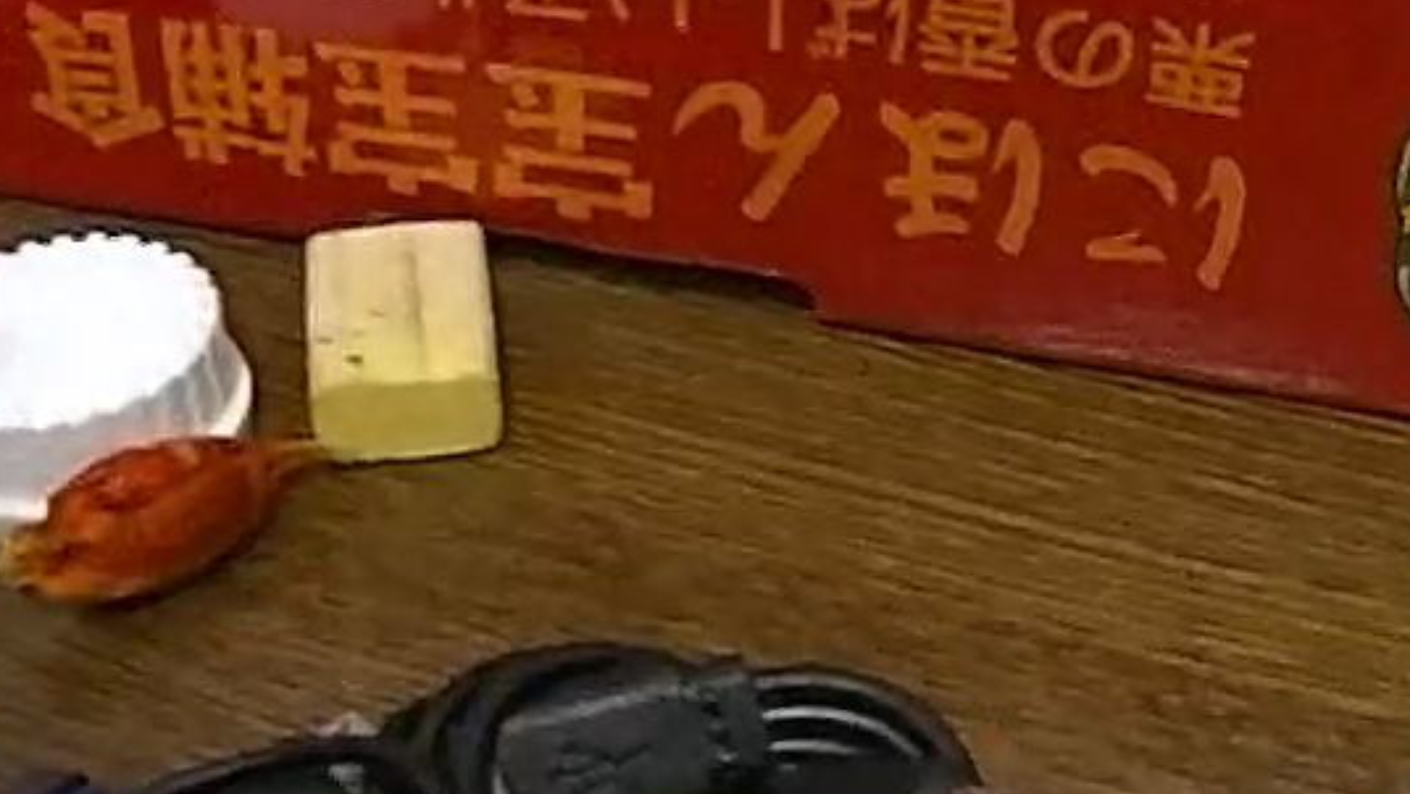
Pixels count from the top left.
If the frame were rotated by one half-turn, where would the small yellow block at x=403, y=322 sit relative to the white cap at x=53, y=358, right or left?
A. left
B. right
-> A
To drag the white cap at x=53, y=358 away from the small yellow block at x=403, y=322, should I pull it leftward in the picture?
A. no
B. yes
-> B
